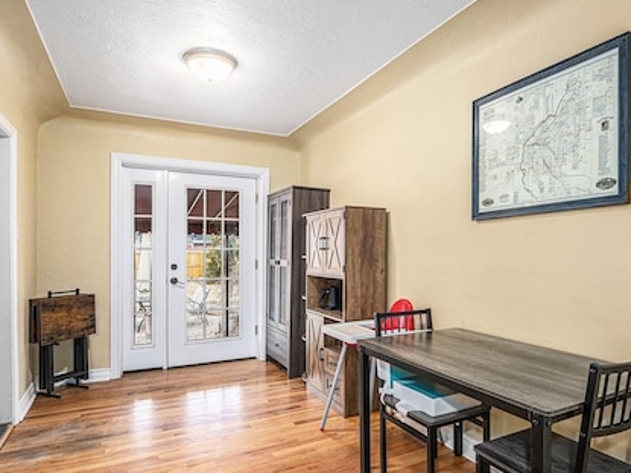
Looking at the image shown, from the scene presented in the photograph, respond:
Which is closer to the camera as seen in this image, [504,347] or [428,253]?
[504,347]

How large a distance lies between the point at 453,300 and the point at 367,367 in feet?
2.67

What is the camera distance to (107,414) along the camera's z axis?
325 cm

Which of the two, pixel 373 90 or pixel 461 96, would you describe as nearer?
pixel 461 96

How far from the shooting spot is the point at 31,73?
308 centimetres

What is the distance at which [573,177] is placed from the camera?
74.9 inches

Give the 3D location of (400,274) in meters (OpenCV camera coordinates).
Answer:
(0.66, 0.29, 3.18)

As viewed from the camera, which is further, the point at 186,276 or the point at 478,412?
the point at 186,276

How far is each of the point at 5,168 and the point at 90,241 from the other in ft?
3.85

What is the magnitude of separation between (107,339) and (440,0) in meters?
3.97

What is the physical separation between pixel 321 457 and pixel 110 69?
2882mm

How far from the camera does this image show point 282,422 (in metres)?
3.01

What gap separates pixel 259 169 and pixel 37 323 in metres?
2.47

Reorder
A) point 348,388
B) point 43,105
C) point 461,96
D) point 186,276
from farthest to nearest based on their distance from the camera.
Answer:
point 186,276, point 43,105, point 348,388, point 461,96

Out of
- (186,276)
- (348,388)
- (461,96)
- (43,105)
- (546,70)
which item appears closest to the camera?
(546,70)

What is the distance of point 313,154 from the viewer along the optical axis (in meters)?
4.68

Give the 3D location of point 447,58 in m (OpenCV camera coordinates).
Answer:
(0.85, -1.12, 2.66)

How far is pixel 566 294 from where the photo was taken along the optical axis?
76.3 inches

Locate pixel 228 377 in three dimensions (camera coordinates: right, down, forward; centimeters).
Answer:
(-81, 135, 408)

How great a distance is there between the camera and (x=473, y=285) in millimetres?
2488

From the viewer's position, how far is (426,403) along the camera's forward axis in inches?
80.0

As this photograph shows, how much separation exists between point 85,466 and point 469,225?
263 cm

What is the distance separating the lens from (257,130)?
4.44 metres
